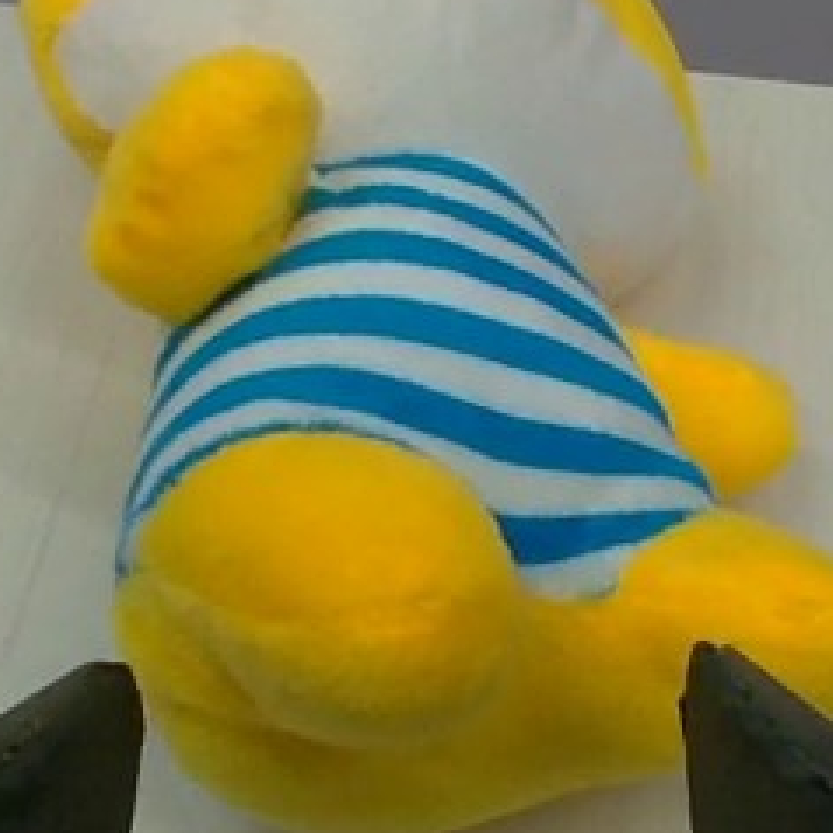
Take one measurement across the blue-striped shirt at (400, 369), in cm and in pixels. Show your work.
True size ≈ 6.3 cm
Edge pixels: (163, 354), (649, 385)
Size in pixels = √((649 − 163)² + (385 − 354)²) = 487 px
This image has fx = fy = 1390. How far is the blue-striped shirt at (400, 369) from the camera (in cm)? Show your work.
Distance = focal length × true size ÷ size in pixels = 1390 × 6.3 ÷ 487 = 18.0 cm
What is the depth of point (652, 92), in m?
0.217
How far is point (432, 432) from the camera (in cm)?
15.6
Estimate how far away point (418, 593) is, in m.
0.136
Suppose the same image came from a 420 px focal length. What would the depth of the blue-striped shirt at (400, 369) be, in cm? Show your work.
Distance = focal length × true size ÷ size in pixels = 420 × 6.3 ÷ 487 = 5.4 cm
